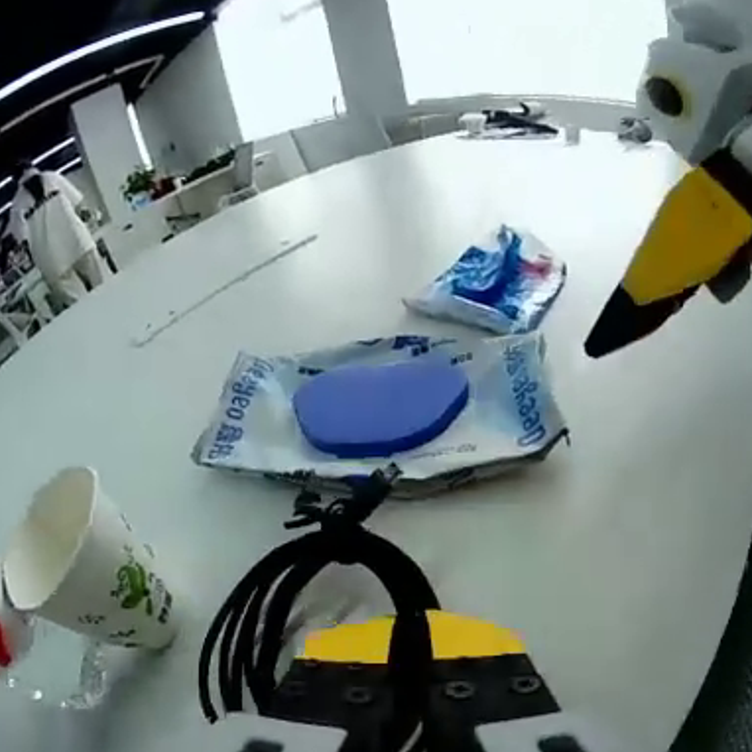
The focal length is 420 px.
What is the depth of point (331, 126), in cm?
141.8
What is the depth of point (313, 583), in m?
0.183
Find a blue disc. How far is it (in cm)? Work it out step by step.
Position in the image: (380, 408)
Opposite edges: (299, 417), (467, 399)
Apparent size = √((467 - 299)² + (417 - 399)²) = 169 px
Physical size ≈ 10.1 cm
Depth = focal length × physical size / apparent size = 420 × 10.1 / 169 = 25.1 cm
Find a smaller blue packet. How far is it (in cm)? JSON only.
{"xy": [495, 282], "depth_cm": 31.4}
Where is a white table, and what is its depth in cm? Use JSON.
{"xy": [636, 534], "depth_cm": 17.1}
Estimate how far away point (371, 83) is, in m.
2.286
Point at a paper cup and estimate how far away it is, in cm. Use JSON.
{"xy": [85, 558], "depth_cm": 11.6}
